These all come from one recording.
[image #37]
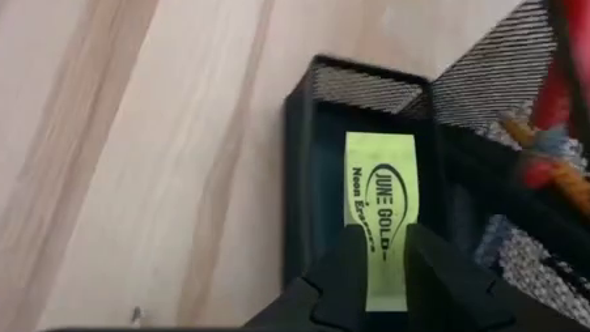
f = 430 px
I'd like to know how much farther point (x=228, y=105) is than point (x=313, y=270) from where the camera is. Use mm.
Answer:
The gap is 101mm.
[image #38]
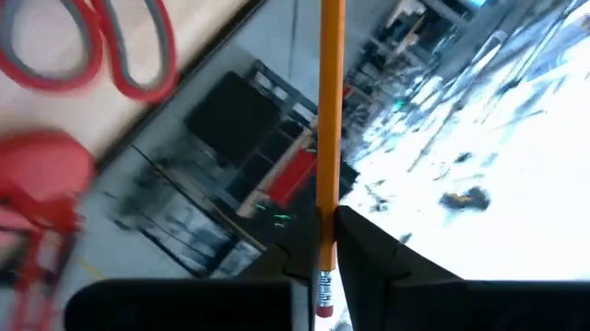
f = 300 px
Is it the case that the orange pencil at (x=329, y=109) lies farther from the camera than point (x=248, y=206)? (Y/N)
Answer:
N
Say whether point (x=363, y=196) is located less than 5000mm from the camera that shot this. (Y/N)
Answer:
Y
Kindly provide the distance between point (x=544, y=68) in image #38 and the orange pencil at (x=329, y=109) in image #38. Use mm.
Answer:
~4619mm
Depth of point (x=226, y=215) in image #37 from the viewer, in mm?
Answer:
I'd say 162mm.
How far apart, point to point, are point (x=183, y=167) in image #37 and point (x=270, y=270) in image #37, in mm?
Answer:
About 50mm, straight-line.
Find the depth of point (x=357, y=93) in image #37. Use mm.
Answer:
It's 183mm away.
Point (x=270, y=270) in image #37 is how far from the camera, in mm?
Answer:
I'd estimate 159mm.
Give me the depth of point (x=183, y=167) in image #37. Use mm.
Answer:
Approximately 163mm.
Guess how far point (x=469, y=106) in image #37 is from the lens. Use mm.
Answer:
162mm from the camera.
